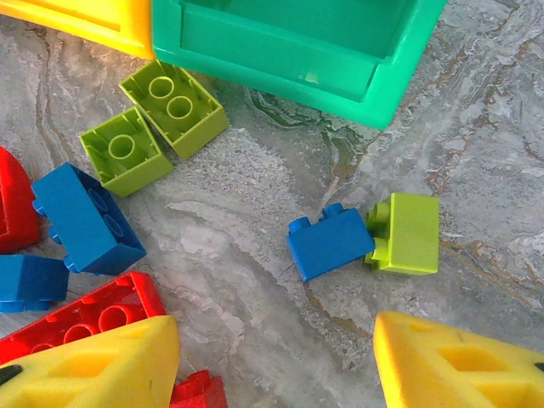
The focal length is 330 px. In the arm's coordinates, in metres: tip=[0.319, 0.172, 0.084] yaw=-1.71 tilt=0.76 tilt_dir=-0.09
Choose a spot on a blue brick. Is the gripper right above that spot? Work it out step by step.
Blue brick: at (325, 246)
Going straight down, the gripper lands at: (283, 323)
Gap right in the picture ≈ 0.019 m
Gap up in the picture ≈ 0.031 m
Picture right, in the arm's axes = (cos(yaw), sin(yaw)) = (cos(-1.71), sin(-1.71)) = (-0.139, -0.990)
Picture up, in the arm's axes = (-sin(yaw), cos(yaw)) = (0.990, -0.139)
Move = gap right × picture right + gap up × picture up = 0.019 × (-0.139, -0.990) + 0.031 × (0.990, -0.139) = (0.028, -0.023) m
Goal = tip + move = (0.319, 0.172) + (0.028, -0.023) = (0.347, 0.149) m
Distance to move = √(0.028² + (-0.023)²) = 0.036 m
Lined up (within 0.02 m)? 0.036 ≥ 0.02, so no
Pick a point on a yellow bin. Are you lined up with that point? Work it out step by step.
Yellow bin: at (117, 25)
Going straight down, the gripper lands at: (283, 323)
Gap right in the picture ≈ -0.077 m
Gap up in the picture ≈ 0.142 m
Picture right, in the arm's axes = (cos(yaw), sin(yaw)) = (cos(-1.71), sin(-1.71)) = (-0.139, -0.990)
Picture up, in the arm's axes = (-sin(yaw), cos(yaw)) = (0.990, -0.139)
Move = gap right × picture right + gap up × picture up = -0.077 × (-0.139, -0.990) + 0.142 × (0.990, -0.139) = (0.151, 0.056) m
Goal = tip + move = (0.319, 0.172) + (0.151, 0.056) = (0.470, 0.228) m
Distance to move = √(0.151² + 0.056²) = 0.161 m
Lined up (within 0.02 m)? 0.161 ≥ 0.02, so no
